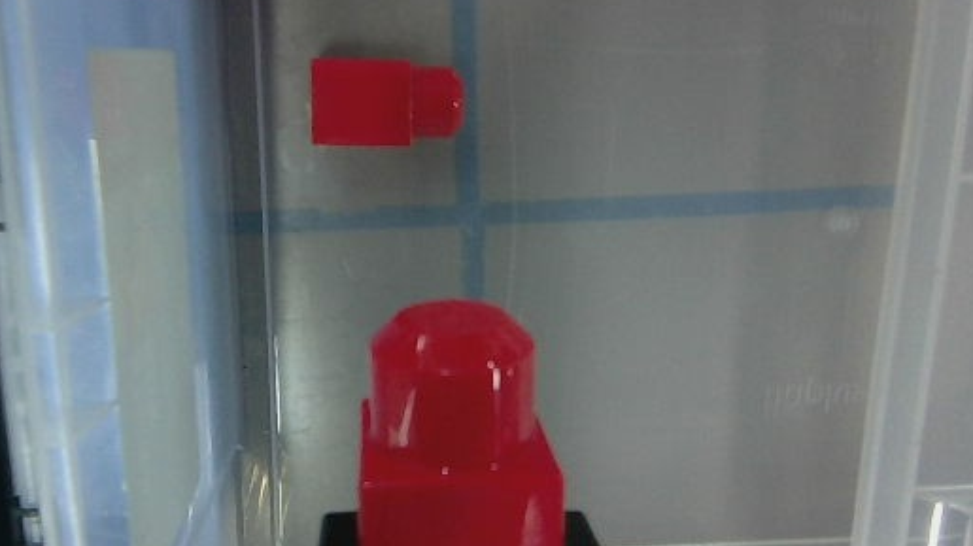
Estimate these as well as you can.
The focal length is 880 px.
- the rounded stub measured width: 25mm
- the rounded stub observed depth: 133mm
